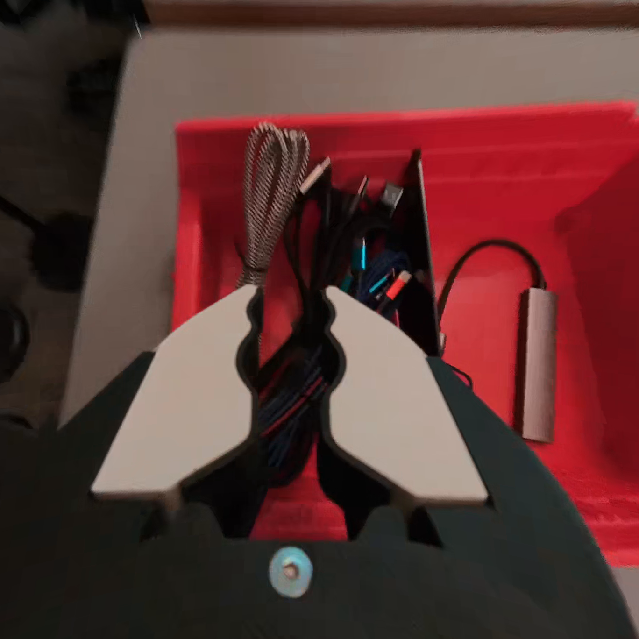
Operator: Estimate how far from the lens the point at (583, 342) is. Round it. Say it as you would aloud.
Robot: Twenty-eight centimetres.
Operator: Which lies at a shorter distance from the camera: the point at (55, 356) or the point at (137, 349)?
Robot: The point at (137, 349).
Operator: Using depth, how far is the point at (25, 497) from the point at (9, 37)? Round it. Say it as you would aloud.
Robot: One hundred eighty-one centimetres.
